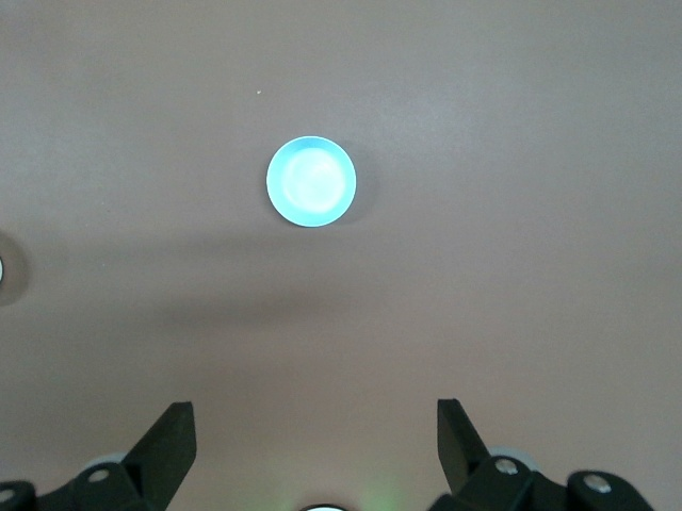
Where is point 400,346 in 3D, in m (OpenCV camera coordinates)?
(0.087, 0.138, 0.636)

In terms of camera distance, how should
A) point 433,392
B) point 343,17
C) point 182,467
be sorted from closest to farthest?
point 182,467, point 343,17, point 433,392

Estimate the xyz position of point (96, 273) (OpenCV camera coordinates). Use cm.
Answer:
(-37.0, 2.4, 61.4)

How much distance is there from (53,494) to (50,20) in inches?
25.92

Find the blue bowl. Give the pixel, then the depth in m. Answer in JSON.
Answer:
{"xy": [310, 180], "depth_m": 0.580}

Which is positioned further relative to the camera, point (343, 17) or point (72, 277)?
point (72, 277)

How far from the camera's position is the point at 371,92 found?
22.15 inches

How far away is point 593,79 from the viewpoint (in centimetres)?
55.7

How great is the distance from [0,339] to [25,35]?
44.6 cm

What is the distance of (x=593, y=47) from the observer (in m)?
0.550

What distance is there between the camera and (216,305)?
62.3 cm

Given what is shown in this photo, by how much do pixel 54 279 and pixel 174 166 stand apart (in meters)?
0.256

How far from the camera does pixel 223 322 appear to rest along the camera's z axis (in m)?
0.629

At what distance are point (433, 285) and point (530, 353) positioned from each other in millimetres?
191

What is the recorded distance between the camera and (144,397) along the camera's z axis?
653 millimetres

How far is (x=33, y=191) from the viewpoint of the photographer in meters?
0.590

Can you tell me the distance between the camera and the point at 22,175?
585 millimetres

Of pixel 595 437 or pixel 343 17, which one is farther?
pixel 595 437
